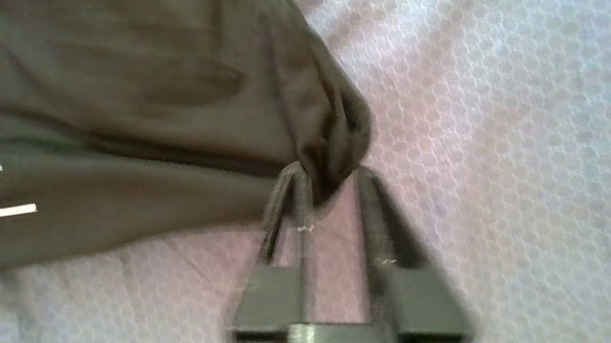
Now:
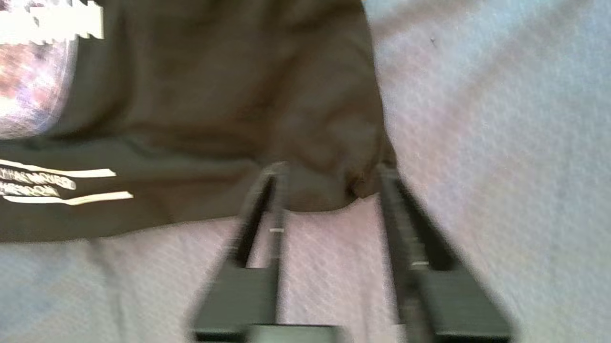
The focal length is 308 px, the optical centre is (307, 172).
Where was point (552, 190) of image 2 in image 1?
[571, 130]
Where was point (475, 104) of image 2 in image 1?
[456, 41]
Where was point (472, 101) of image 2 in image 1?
[452, 38]
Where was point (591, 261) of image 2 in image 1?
out of view
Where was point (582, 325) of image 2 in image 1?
out of view
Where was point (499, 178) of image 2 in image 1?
[504, 124]
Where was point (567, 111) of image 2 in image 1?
[564, 37]
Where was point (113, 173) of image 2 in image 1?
moved
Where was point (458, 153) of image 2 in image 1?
[448, 99]
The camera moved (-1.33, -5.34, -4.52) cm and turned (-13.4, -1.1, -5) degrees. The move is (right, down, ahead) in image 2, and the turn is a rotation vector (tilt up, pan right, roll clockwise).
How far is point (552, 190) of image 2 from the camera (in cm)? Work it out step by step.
Match in image 1: (571, 130)
Lens distortion: small
Corrected for the turn = (571, 130) rotated by (13.4, 1.1, 5) degrees = (602, 77)
Disparity in y = 77 − 190 = -113 px
Pixels from centre = 77 − 172 = -95 px
Depth = (focal length × move down − pixels from centre × move ahead) ÷ disparity = (308 × (-5.34) − (-95) × (-4.52)) ÷ (-113) = (-1644.72 − 429.4) ÷ (-113) = -2074.12 ÷ (-113) = 18.4 cm
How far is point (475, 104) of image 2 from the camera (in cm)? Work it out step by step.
Match in image 1: (456, 41)
Lens distortion: small
Corrected for the turn = (456, 41) rotated by (13.4, 1.1, 5) degrees = (501, -40)
Disparity in y = -40 − 104 = -144 px
Pixels from centre = -40 − 172 = -212 px
Depth = (focal length × move down − pixels from centre × move ahead) ÷ disparity = (308 × (-5.34) − (-212) × (-4.52)) ÷ (-144) = (-1644.72 − 958.24) ÷ (-144) = -2602.96 ÷ (-144) = 18.1 cm
